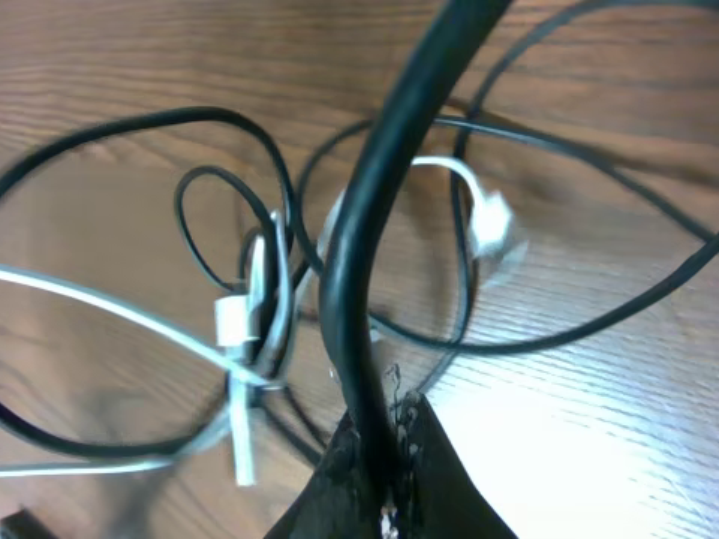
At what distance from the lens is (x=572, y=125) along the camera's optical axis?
20.5cm

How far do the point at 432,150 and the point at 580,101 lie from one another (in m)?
0.071

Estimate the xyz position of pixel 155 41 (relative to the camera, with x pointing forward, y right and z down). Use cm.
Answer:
(36.1, -15.0, -16.8)

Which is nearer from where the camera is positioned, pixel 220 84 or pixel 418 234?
pixel 418 234

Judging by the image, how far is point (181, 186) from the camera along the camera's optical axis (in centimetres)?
35.3

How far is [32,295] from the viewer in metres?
0.497

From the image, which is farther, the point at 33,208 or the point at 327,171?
the point at 33,208

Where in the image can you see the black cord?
(384, 195)

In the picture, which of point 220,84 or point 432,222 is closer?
point 432,222

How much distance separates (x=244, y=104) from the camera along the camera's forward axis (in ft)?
1.029

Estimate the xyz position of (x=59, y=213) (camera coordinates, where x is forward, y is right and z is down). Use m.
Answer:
(0.455, -0.276, -0.052)

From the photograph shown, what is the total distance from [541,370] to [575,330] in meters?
0.025

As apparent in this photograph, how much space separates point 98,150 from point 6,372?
299 millimetres

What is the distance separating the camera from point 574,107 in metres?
0.204

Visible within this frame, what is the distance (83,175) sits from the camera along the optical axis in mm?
428

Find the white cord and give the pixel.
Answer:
(231,324)

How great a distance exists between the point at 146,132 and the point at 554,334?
32.4 centimetres

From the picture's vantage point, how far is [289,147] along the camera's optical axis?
295 mm

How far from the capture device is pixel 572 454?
0.699ft
